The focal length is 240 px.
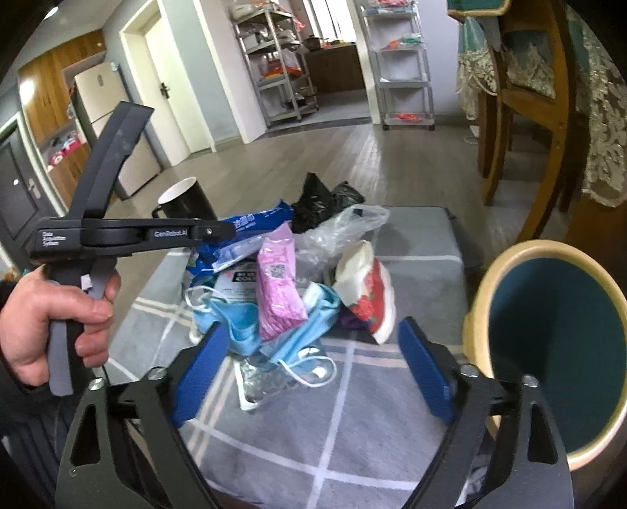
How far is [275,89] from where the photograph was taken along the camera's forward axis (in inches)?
85.24

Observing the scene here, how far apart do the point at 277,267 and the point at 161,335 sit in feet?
0.733

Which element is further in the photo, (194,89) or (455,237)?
(194,89)

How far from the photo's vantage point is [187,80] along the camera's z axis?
5.018ft

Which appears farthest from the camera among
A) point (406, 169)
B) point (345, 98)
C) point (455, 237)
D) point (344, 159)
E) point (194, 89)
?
point (345, 98)

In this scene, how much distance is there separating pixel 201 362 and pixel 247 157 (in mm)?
1747

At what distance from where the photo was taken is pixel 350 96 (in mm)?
2517

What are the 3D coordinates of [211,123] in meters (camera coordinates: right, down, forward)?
(-0.969, -1.274, 1.858)

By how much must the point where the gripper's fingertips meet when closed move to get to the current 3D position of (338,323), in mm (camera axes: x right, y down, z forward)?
(24, 30, 114)

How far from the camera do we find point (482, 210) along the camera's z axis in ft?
2.082

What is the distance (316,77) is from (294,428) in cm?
370.1

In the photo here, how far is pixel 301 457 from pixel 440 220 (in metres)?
0.332

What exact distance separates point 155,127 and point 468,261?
306.3cm

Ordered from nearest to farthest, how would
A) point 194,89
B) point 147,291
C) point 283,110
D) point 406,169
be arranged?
point 147,291, point 406,169, point 194,89, point 283,110

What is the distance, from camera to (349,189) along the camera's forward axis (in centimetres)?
29.3

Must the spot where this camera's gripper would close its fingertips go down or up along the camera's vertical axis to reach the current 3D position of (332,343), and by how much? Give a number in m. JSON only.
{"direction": "down", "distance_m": 0.047}

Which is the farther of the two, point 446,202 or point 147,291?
point 446,202

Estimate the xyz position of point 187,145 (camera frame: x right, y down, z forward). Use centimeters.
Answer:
(-159.1, -141.8, 248.9)

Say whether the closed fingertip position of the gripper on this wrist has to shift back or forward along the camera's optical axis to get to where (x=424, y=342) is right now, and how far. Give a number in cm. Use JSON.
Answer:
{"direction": "back", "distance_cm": 4.5}

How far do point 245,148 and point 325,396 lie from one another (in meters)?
2.025

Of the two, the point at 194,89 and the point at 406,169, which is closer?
the point at 406,169

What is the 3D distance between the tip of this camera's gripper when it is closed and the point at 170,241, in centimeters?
10.3

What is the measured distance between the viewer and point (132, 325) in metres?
0.307

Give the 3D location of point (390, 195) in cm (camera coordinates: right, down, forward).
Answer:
(26.8, -22.3, 79.7)

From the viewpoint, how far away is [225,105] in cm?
169.0

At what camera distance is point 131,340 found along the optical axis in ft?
0.934

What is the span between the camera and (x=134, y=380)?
229mm
